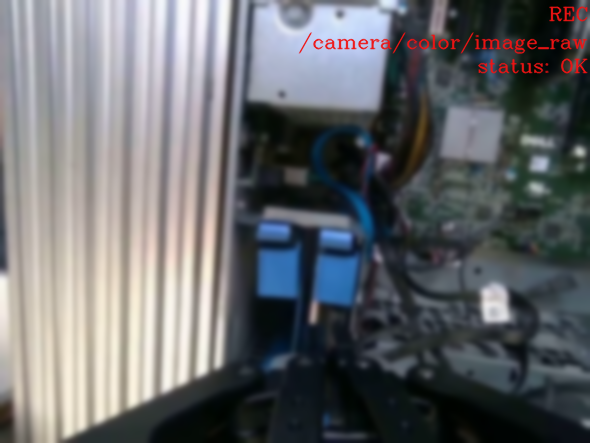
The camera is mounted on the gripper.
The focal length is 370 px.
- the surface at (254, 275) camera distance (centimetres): 26
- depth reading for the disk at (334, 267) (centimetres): 19
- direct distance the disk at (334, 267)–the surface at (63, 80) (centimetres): 34
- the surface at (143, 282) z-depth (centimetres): 38
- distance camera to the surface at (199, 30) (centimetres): 33
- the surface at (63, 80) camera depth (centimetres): 35
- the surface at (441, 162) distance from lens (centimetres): 30
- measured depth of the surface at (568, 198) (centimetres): 30
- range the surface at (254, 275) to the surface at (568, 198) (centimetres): 26
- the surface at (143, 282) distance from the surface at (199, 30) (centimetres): 25
